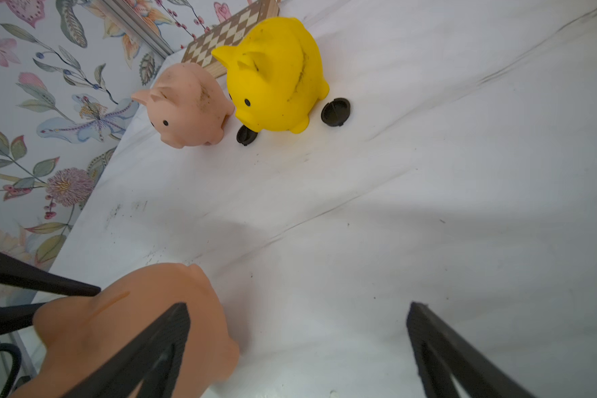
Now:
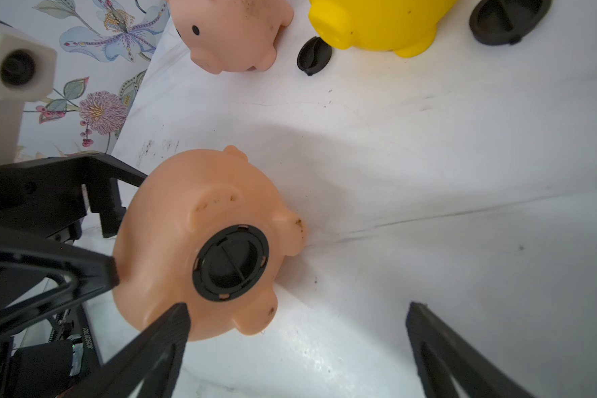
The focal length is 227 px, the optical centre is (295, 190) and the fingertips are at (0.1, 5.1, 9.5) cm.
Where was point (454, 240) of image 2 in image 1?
[323, 228]
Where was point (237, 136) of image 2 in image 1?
[196, 191]
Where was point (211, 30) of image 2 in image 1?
[176, 122]
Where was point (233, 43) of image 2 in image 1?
[192, 129]
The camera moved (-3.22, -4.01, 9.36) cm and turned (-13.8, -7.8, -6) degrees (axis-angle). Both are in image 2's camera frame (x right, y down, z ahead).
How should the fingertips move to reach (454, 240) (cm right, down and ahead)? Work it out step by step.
In image 1: (323, 228)
Lens distortion: small
Without the rotation = (323, 228) rotated by (13.8, 7.8, 6) degrees = (353, 178)
Disparity in x = 353 - 454 = -101 px
Pixels from centre = 353 - 295 = 58 px
Depth = (focal length * move right - pixels from centre * move ahead) / disparity = (227 * (-3.22) - 58 * 9.36) / (-101) = (-730.94 - 542.88) / (-101) = -1273.82 / (-101) = 12.6 cm
Right of the camera: about 8.9 cm
Down from the camera: about 2.6 cm
From the fingertips = (right, down, depth) - fingertips = (8.9, 2.6, 12.6) - (0.1, 5.1, 9.5) = (8.8, -2.5, 3.1) cm
Between the fingers? no
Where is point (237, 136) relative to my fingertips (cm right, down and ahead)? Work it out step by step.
In image 1: (196, 191)
Lens distortion: small
Without the rotation = (196, 191) rotated by (13.8, 7.8, 6) degrees = (232, 128)
Disparity in y = 128 - 136 = -8 px, too small to triangulate
Estimated depth: about 25.6 cm
Right of the camera: about -6.6 cm
Down from the camera: about -5.6 cm
From the fingertips = (right, down, depth) - fingertips = (-6.6, -5.6, 25.6) - (0.1, 5.1, 9.5) = (-6.7, -10.7, 16.1) cm
Between the fingers? no
